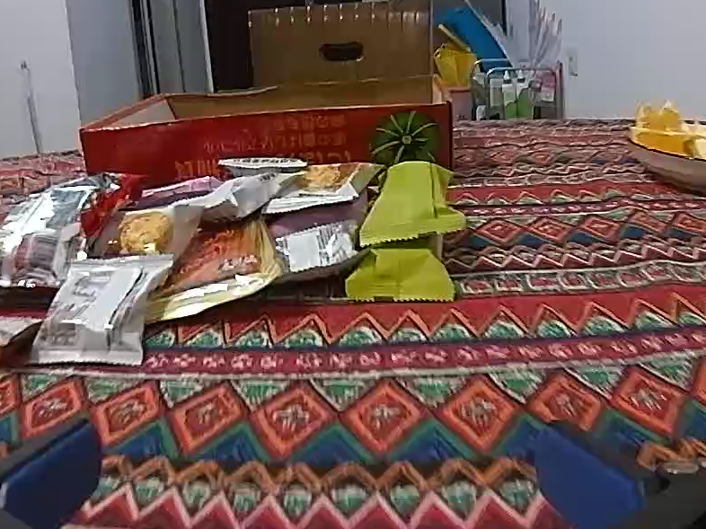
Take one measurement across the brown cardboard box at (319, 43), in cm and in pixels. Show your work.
Real size ~ 38.6 cm
Edge pixels: (251, 47), (431, 37)
Size in pixels = sqrt((431 - 251)**2 + (47 - 37)**2) = 180 px
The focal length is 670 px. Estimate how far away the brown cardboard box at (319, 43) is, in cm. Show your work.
Depth = focal length * real size / size in pixels = 670 * 38.6 / 180 = 143.7 cm
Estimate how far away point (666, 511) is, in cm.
7.3
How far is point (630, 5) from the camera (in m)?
1.361
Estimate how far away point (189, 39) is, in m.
4.493
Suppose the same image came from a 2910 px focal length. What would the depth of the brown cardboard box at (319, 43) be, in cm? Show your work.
Depth = focal length * real size / size in pixels = 2910 * 38.6 / 180 = 624.0 cm
